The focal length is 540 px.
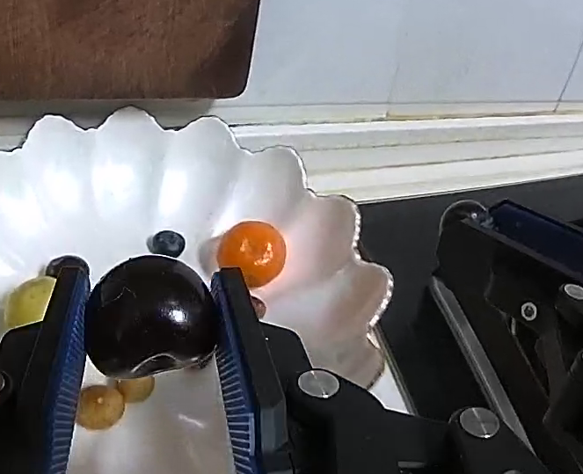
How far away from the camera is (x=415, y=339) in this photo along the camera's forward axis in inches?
14.62

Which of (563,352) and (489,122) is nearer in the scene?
(563,352)

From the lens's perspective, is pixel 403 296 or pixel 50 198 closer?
pixel 50 198

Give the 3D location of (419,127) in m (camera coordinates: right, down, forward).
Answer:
(0.122, -0.097, 0.492)

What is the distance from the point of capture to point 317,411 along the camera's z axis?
0.080 metres

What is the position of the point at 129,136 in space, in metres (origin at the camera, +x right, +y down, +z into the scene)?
(-0.117, -0.072, 0.375)

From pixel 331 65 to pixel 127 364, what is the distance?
36.1cm

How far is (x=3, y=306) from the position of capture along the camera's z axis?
0.301m

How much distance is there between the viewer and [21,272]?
32.3 cm

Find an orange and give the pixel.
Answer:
(250,253)

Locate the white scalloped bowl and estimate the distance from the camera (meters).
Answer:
(269, 181), 0.384 meters

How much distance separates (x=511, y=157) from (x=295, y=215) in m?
0.317

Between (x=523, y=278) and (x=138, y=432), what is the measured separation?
0.218 metres

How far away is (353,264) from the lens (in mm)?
336

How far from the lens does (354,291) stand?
1.072 ft

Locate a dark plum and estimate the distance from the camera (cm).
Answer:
(151,315), 10.5 cm

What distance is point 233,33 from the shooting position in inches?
13.12

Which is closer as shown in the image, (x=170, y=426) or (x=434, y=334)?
(x=170, y=426)

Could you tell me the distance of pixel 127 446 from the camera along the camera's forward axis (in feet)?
0.872
